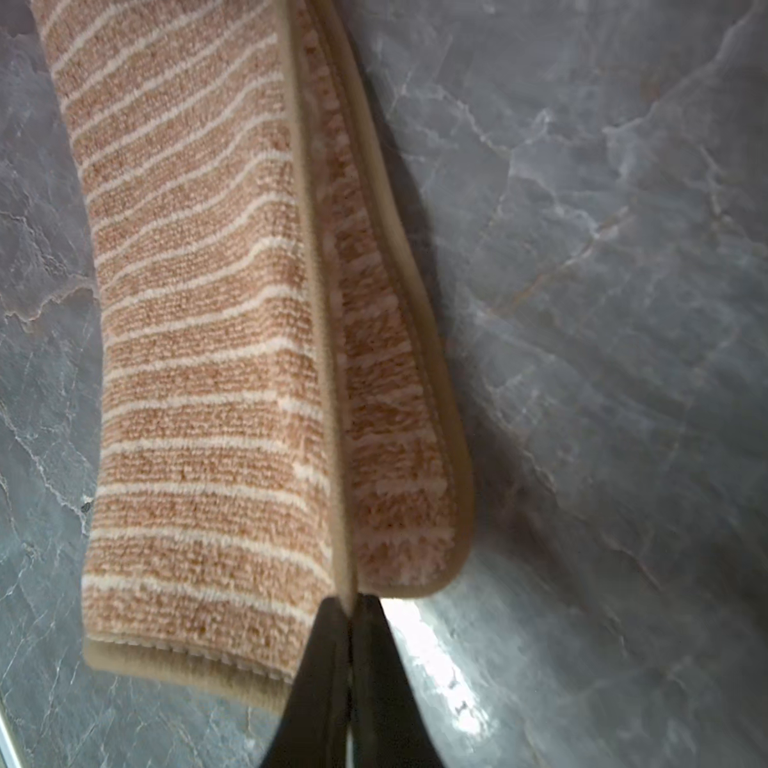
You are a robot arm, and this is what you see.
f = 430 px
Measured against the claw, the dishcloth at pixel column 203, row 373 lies left.
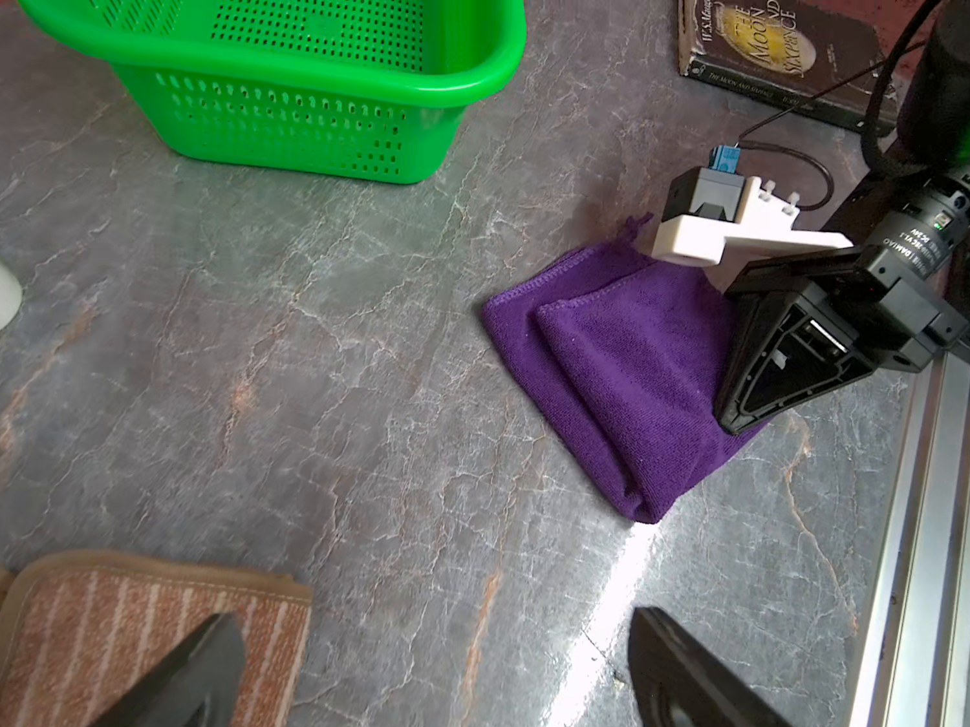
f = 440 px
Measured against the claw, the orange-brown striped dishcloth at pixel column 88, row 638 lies left.
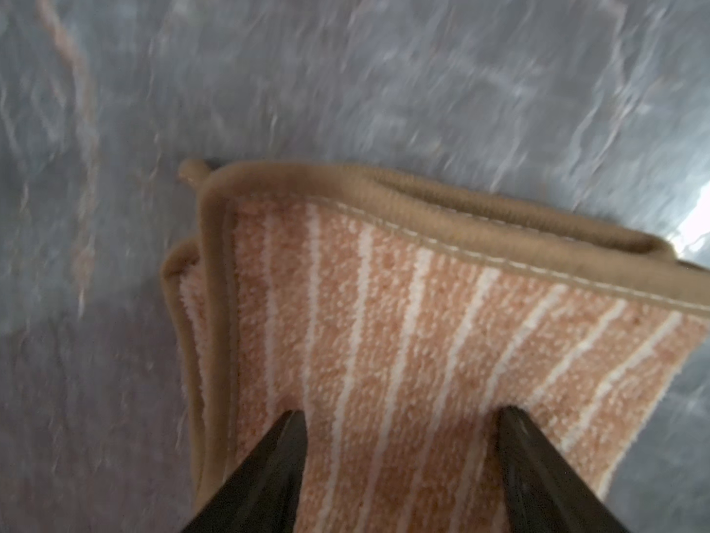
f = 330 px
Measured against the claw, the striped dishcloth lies right.
